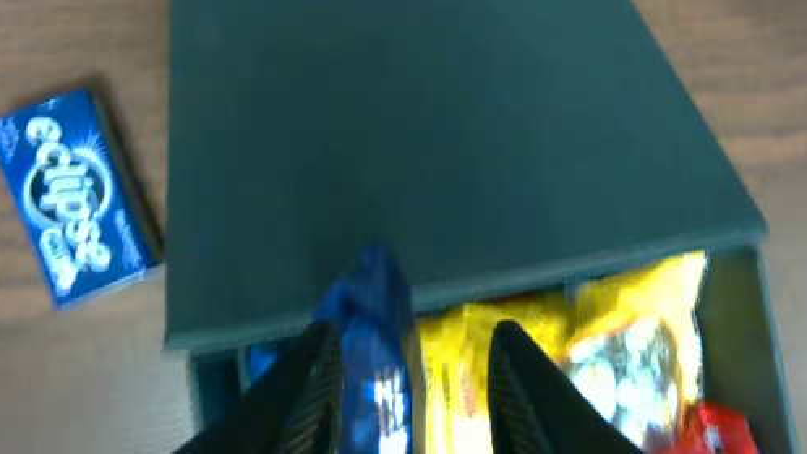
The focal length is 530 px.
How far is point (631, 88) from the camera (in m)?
0.210
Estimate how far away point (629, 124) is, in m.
0.200
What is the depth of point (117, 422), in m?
0.215
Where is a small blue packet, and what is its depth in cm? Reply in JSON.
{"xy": [59, 161], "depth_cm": 19.8}
